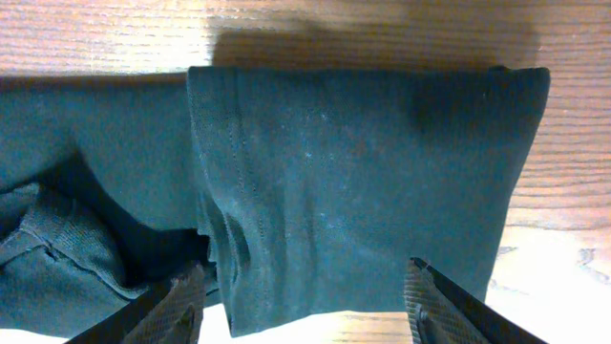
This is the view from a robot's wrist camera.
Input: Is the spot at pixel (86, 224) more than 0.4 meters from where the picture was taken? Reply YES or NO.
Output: NO.
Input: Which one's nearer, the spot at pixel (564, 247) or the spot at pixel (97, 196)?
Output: The spot at pixel (97, 196).
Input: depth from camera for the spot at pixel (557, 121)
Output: Roughly 0.171 meters.
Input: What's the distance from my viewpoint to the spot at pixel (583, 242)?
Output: Roughly 0.209 meters.
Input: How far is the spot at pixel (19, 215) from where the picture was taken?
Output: Roughly 0.177 meters.
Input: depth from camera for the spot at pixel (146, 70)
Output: Roughly 0.153 meters.
